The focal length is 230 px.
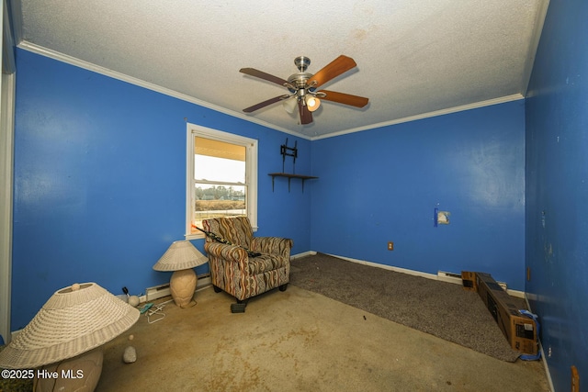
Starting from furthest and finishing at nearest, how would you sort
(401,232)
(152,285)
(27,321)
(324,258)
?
(324,258) > (401,232) > (152,285) > (27,321)

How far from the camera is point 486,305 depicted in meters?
2.51

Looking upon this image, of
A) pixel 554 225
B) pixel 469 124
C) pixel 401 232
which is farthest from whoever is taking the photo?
pixel 401 232

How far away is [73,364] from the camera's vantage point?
1.20 metres

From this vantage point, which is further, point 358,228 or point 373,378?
point 358,228

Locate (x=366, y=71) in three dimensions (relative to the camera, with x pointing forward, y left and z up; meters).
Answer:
(2.33, -0.73, 1.26)

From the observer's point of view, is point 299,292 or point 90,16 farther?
point 299,292

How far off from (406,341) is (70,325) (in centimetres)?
227

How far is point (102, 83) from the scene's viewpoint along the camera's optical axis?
236 centimetres

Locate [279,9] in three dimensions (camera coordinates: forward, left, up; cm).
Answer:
(160, 10, 129)

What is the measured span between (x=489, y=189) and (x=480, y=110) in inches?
41.7

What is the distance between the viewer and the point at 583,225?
102 centimetres

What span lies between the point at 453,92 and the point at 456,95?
4.3 inches

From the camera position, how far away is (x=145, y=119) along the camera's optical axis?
2652 mm

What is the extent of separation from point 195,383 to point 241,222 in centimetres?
206

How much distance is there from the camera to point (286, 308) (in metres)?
2.50

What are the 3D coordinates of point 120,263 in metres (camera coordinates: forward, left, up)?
(2.47, 1.85, -0.72)

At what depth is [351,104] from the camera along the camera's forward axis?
2156mm

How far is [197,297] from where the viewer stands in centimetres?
275

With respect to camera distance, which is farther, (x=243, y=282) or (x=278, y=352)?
(x=243, y=282)

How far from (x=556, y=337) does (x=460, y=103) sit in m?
2.79

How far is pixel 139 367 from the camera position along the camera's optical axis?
1638mm

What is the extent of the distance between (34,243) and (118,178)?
2.77 feet
